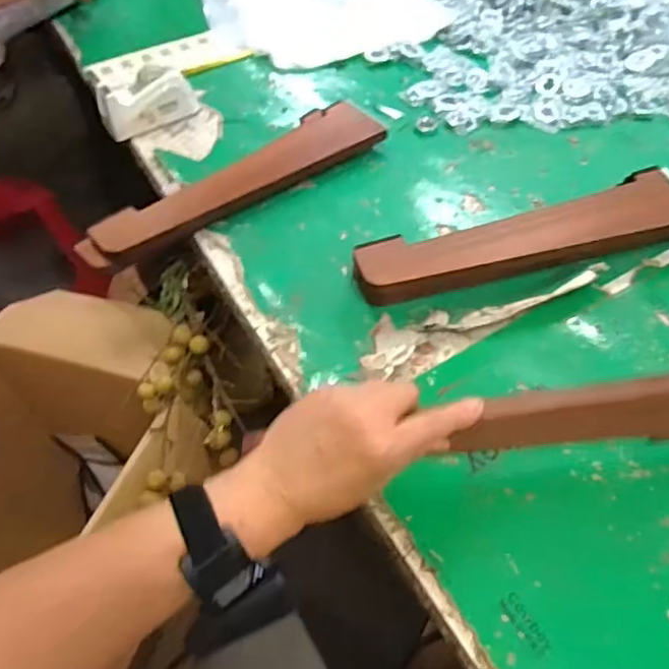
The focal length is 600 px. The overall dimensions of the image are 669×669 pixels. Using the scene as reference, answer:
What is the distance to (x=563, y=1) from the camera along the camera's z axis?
34.53 inches

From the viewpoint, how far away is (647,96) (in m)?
0.77

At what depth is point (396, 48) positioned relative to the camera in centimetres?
86.6

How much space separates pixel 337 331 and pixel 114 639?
0.31m

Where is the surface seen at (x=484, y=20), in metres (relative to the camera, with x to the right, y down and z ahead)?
(0.236, -0.490, 0.909)

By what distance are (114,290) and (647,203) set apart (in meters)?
0.96

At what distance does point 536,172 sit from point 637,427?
0.36m

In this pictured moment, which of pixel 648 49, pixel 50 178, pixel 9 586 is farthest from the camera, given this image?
pixel 50 178

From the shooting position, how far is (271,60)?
87.4 cm

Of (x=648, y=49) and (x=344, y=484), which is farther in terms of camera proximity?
(x=648, y=49)

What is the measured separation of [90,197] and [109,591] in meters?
1.05

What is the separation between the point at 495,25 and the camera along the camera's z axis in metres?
0.90

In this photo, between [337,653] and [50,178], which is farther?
[50,178]

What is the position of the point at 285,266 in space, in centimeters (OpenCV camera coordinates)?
(-5.0, -7.2, 63.1)

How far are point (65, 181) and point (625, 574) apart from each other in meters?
1.15

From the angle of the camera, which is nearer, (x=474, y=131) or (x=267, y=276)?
(x=267, y=276)

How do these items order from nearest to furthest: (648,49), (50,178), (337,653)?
1. (648,49)
2. (337,653)
3. (50,178)

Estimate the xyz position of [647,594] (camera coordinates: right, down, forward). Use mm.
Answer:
(224, 185, 421)

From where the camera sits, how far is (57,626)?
0.32 meters

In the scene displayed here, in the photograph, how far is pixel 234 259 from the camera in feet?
2.09

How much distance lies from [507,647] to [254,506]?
200 mm

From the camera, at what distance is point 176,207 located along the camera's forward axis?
65.5cm

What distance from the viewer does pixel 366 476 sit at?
0.38 m
